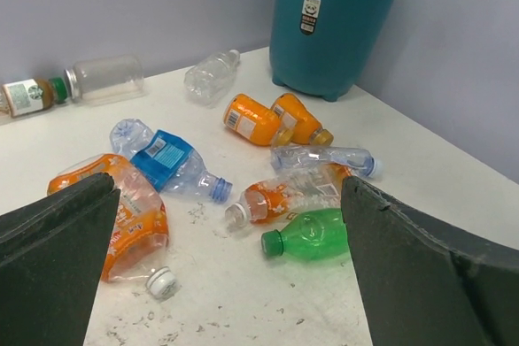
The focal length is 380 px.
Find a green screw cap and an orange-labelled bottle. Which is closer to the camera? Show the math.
Green screw cap: at (271, 242), depth ≈ 46.7 cm
Orange-labelled bottle: at (251, 119), depth ≈ 63.5 cm
Compare the depths: 46.7 < 63.5
Closer to the camera: green screw cap
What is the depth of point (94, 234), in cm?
12.5
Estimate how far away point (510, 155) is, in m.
0.721
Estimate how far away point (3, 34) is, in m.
0.580
